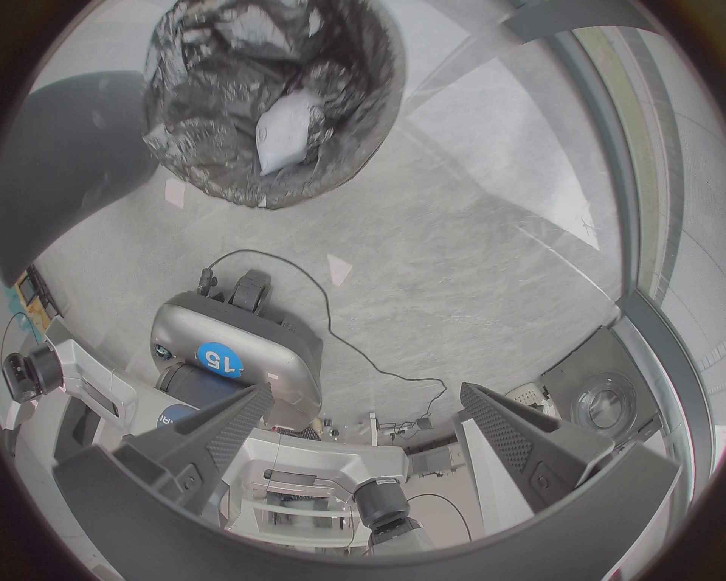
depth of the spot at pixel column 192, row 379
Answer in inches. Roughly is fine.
11 inches.
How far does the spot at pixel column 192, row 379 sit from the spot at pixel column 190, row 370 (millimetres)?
29 millimetres.
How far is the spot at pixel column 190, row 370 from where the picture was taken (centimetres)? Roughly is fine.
29 centimetres.
